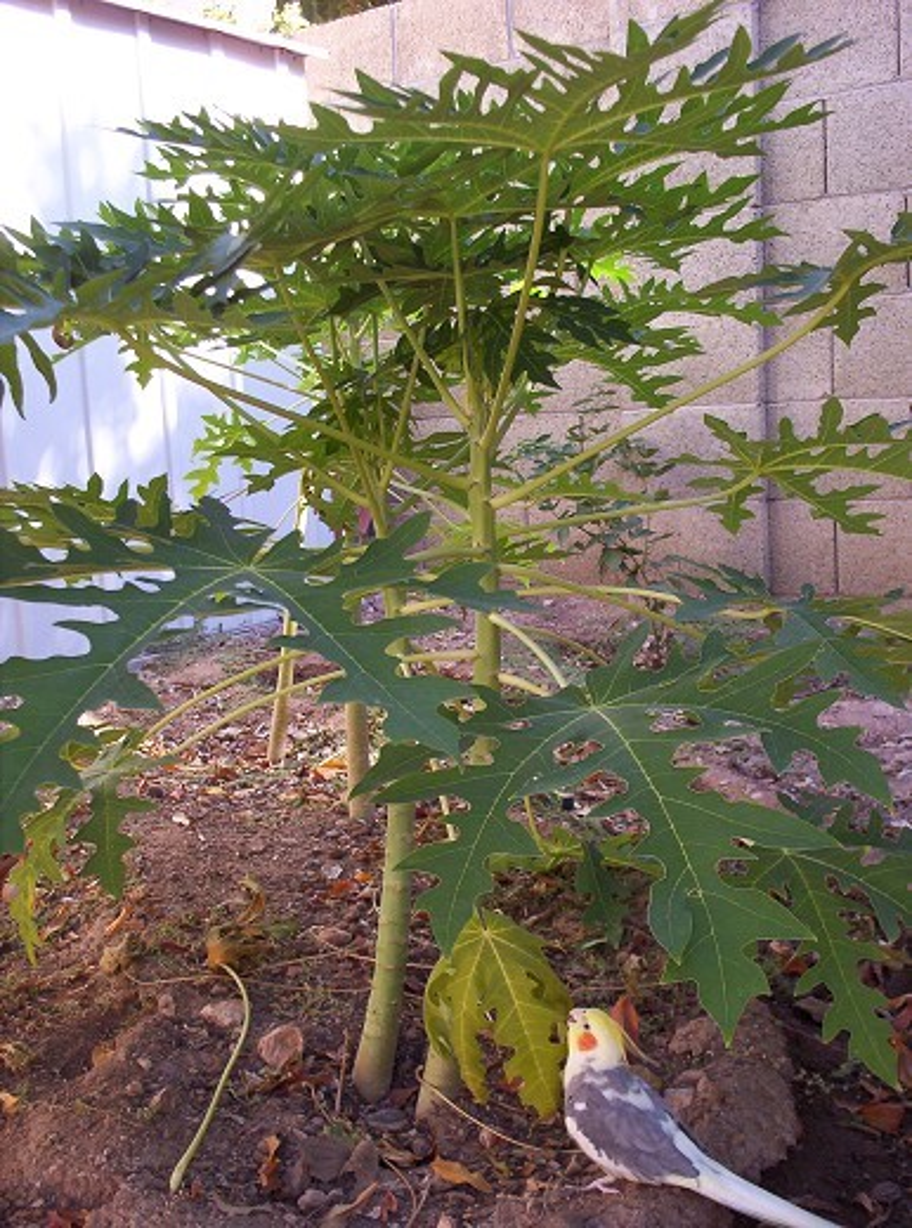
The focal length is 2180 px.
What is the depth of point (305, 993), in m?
2.677
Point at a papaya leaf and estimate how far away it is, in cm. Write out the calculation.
Position in the image: (653, 792)
Edges: (388, 797), (884, 797)
Span in the image = 884 - 388 = 496 px
Real span ~ 43.3 cm
Distance = focal length * real span / span in the image = 2180 * 43.3 / 496 = 190.3 cm
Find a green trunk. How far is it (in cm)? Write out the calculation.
Position in the image: (483, 678)
Edges: (431, 1118), (478, 423)
Span in the image = sqrt((478 - 431)**2 + (1118 - 423)**2) = 697 px
Real span ~ 74.7 cm
Distance = focal length * real span / span in the image = 2180 * 74.7 / 697 = 233.6 cm
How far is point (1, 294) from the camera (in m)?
1.991
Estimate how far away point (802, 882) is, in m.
2.271
